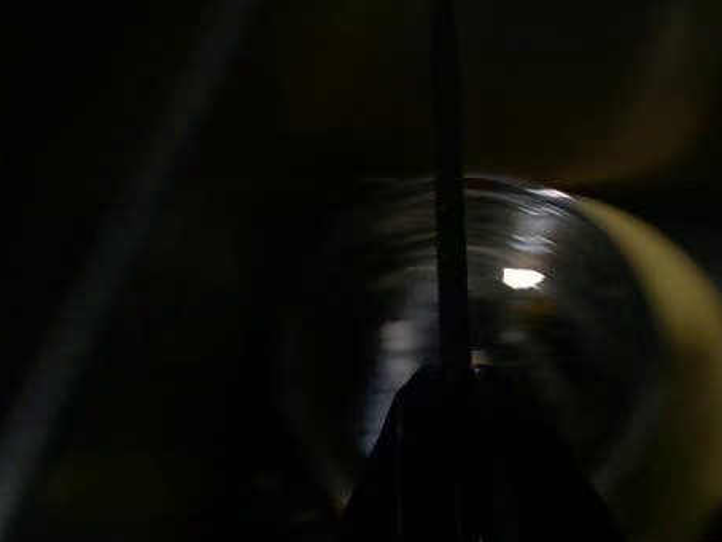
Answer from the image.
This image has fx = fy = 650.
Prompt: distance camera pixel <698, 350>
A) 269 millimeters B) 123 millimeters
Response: A

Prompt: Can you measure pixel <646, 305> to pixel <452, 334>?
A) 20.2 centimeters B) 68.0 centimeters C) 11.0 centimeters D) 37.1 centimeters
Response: A

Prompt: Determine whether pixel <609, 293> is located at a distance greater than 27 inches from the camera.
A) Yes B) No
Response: B

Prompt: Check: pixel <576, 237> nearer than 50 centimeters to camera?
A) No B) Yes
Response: B

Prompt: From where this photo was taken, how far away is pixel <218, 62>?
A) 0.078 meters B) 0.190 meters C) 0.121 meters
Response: B

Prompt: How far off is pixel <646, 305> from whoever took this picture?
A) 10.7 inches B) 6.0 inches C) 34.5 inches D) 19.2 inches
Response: A

